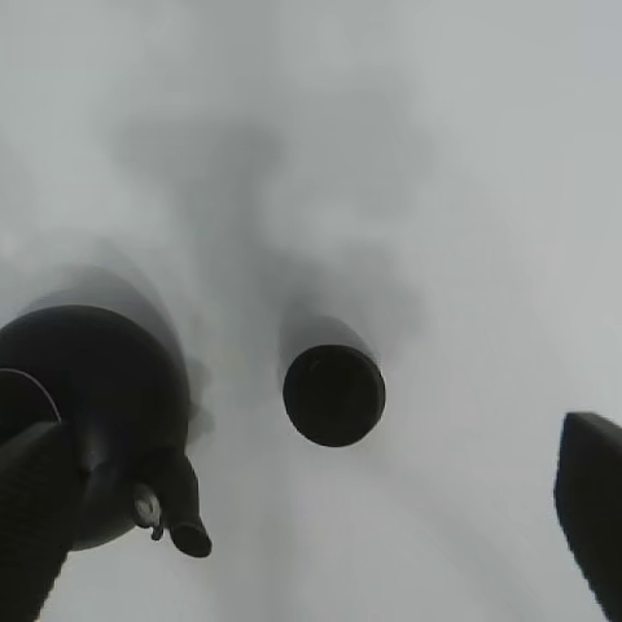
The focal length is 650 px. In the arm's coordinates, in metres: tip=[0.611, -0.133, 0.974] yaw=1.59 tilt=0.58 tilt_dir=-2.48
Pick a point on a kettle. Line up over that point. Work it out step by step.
Kettle: pixel (75, 415)
Where the gripper would land: (450, 388)
Offset right in the picture ~ -0.158 m
Offset up in the picture ~ -0.011 m
Picture right, in the arm's axes = (cos(yaw), sin(yaw)) = (cos(1.59), sin(1.59)) = (-0.019, 1.000)
Picture up, in the arm's axes = (-sin(yaw), cos(yaw)) = (-1.000, -0.019)
Move = offset right * picture right + offset up * picture up = -0.158 * (-0.019, 1.000) + (-0.011) * (-1.000, -0.019) = (0.014, -0.158) m
New position = tip + move = (0.611, -0.133) + (0.014, -0.158) = (0.625, -0.291) m
Length of the move = sqrt(0.014**2 + (-0.158)**2) = 0.159 m
Lined up before the move (within 0.02 m)? 0.159 >= 0.02, so no
